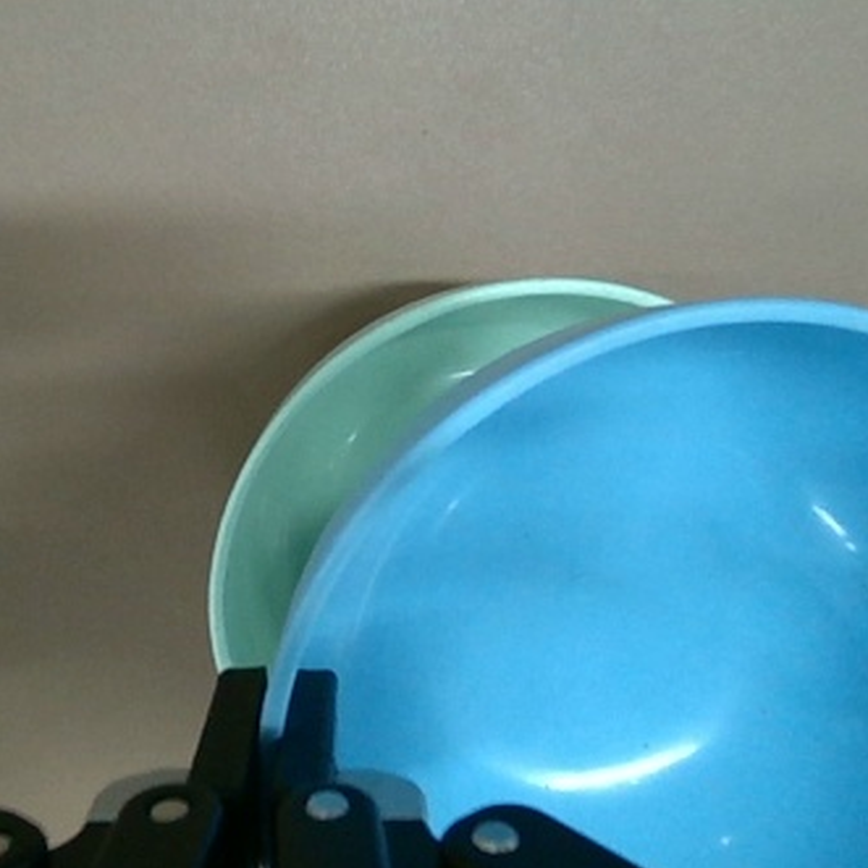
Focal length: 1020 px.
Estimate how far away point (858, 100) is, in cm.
25.3
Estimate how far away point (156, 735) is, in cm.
27.3
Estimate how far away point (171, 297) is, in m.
0.244
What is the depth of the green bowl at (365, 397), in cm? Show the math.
Real size ≈ 9.1 cm
Edges: (210, 588), (553, 279)
Size in the image = √((553 - 210)² + (588 - 279)²) = 462 px
Depth = focal length × real size / size in the image = 1020 × 9.1 / 462 = 20.1 cm
